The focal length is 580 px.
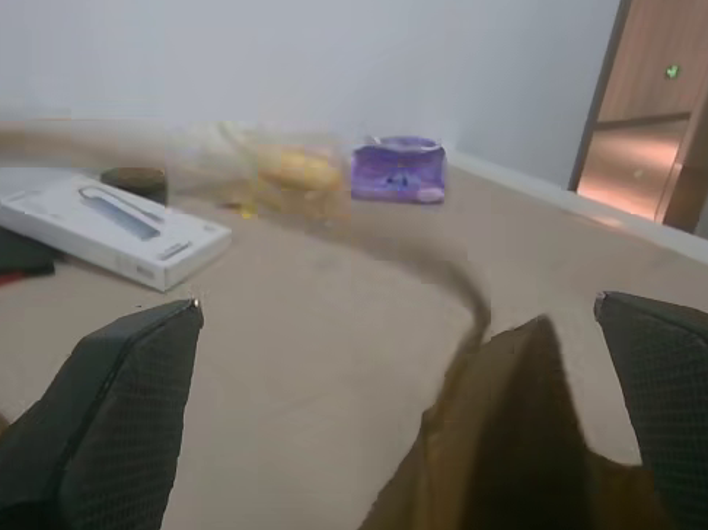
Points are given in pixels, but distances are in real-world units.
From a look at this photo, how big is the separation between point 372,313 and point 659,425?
1.307ft

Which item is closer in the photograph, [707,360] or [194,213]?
[707,360]

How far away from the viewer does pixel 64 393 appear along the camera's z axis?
0.217 feet

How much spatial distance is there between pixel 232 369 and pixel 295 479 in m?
0.111

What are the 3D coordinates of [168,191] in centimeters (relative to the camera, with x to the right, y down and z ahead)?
(-22.8, -9.0, 70.3)

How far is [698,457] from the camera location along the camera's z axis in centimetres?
7.2

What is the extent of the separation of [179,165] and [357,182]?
8.81 inches

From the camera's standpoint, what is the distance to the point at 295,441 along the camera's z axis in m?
0.329

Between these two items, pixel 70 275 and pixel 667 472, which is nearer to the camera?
pixel 667 472

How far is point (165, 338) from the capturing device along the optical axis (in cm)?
8.4

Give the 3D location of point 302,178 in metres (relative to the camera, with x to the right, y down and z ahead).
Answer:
(-0.060, -0.100, 0.666)

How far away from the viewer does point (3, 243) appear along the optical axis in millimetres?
506

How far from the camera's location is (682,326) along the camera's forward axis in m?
0.078

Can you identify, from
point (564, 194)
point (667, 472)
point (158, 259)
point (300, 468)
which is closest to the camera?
point (667, 472)

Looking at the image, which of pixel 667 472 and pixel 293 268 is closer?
pixel 667 472

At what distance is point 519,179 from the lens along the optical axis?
92.4cm

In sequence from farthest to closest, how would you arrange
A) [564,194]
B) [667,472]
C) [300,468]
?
[564,194] > [300,468] > [667,472]

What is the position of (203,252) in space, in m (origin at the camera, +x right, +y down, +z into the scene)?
(-0.139, -0.011, 0.528)

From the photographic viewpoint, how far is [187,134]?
70.3 cm

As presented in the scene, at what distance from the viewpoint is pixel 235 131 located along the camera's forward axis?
2.302 feet

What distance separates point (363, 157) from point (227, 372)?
437 millimetres

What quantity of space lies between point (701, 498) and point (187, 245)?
1.605ft

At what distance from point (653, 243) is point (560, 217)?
120 mm
